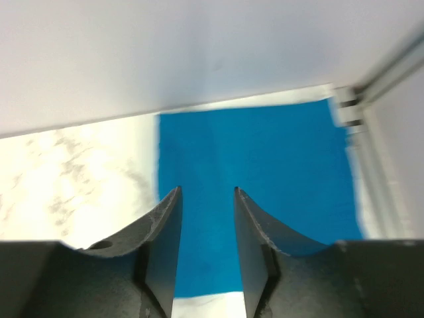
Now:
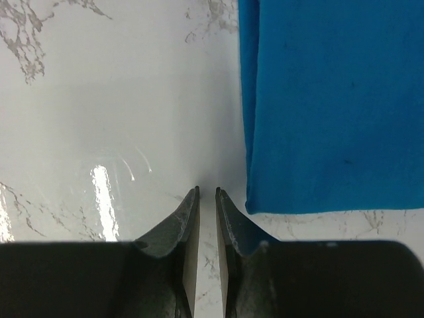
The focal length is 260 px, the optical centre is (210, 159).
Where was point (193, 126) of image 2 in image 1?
hidden
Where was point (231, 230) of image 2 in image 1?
on the gripper
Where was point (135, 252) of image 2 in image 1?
on the gripper
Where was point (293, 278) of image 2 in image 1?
on the gripper
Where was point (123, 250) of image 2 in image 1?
on the gripper
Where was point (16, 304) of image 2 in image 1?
on the gripper
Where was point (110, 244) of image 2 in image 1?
on the gripper
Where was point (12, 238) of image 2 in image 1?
out of view
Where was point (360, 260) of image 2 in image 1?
on the gripper
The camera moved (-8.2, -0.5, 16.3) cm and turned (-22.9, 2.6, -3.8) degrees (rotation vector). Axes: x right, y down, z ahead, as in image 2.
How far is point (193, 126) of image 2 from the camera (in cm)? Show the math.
Same point in image 1: hidden, so can't triangulate
Depth by eye: about 14.8 cm
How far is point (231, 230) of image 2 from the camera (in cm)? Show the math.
Same point in image 1: it moves with the camera, so can't triangulate
Depth by eye: about 8.7 cm
